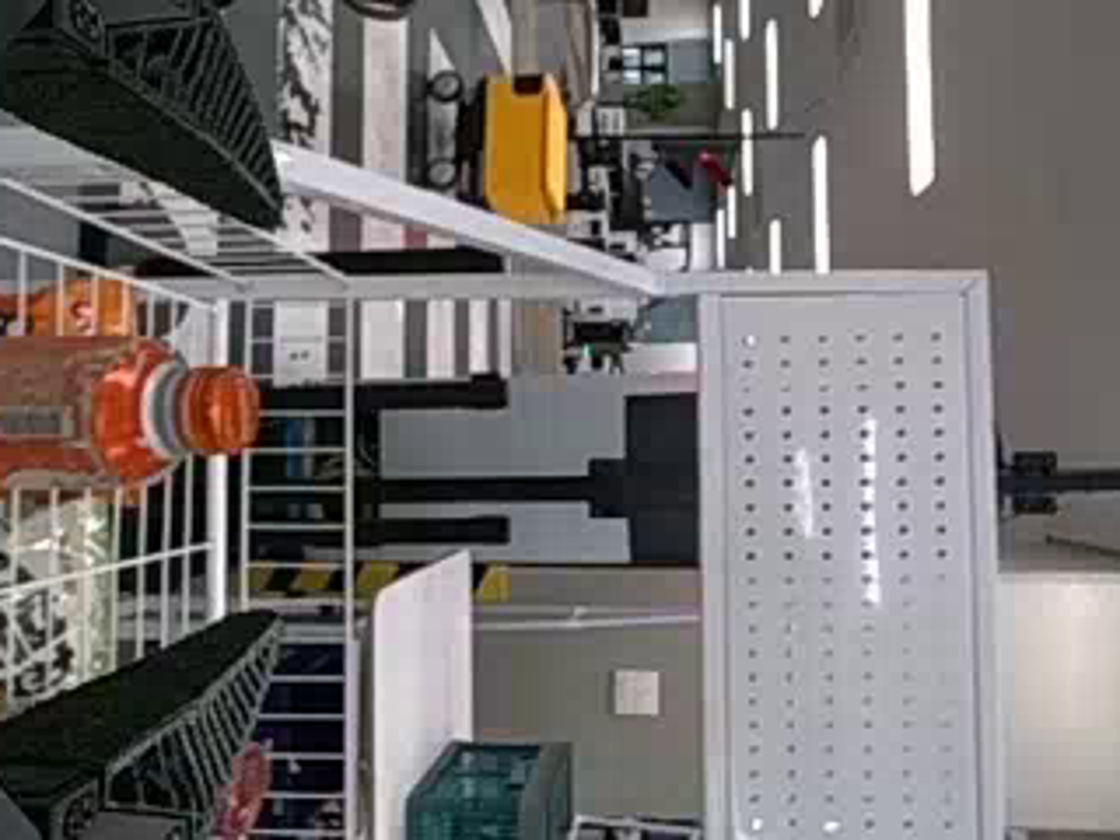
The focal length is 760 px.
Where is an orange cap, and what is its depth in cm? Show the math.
Location: (218, 404)
Endpoints: (218, 369), (218, 453)
Span in pixels = 453 - 369 = 84 px
Physical span ≈ 3.5 cm
Depth = focal length * physical span / span in pixels = 760 * 3.5 / 84 = 31.7 cm
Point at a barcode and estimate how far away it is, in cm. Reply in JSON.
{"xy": [22, 421], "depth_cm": 29.6}
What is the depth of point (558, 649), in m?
2.170
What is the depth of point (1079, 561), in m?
2.179
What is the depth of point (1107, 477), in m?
1.319
